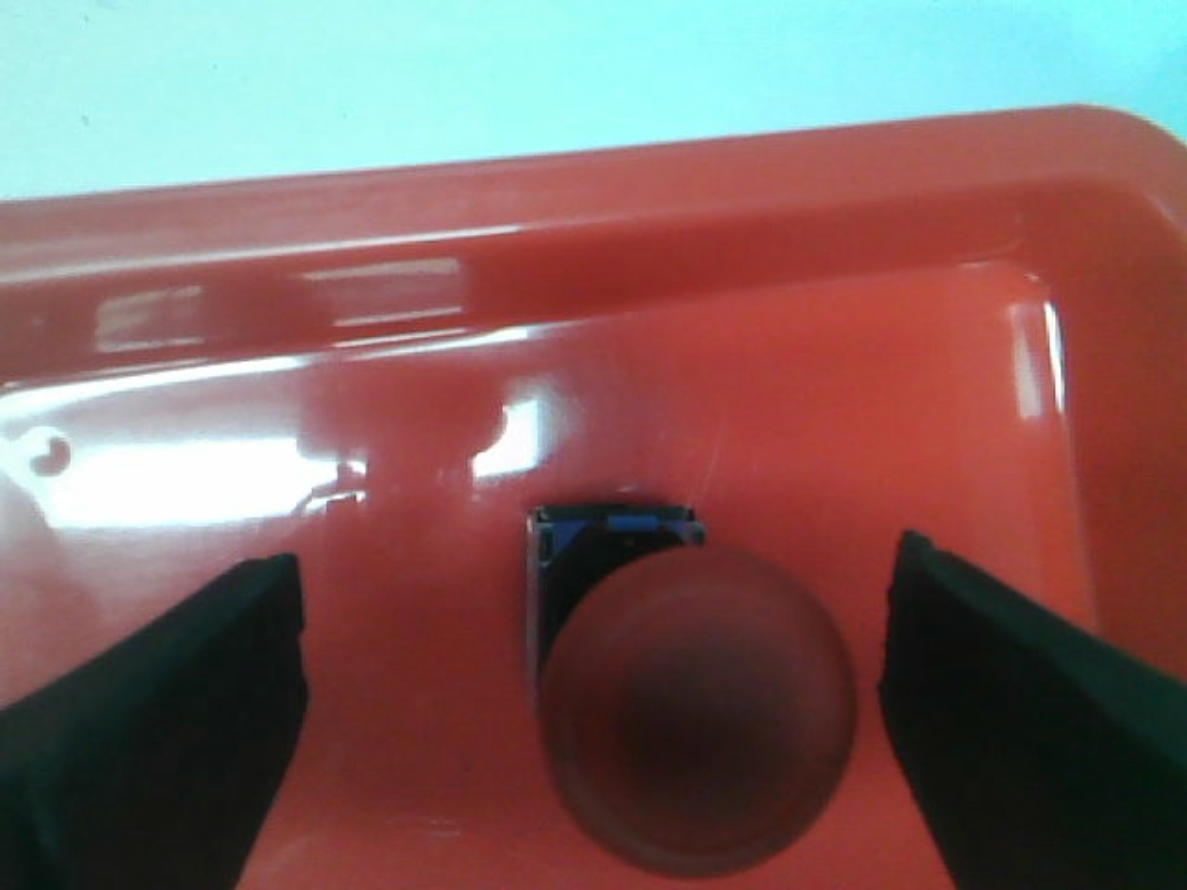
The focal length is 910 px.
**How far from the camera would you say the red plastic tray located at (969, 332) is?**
From the lens, the red plastic tray located at (969, 332) is about 20.3 cm away.

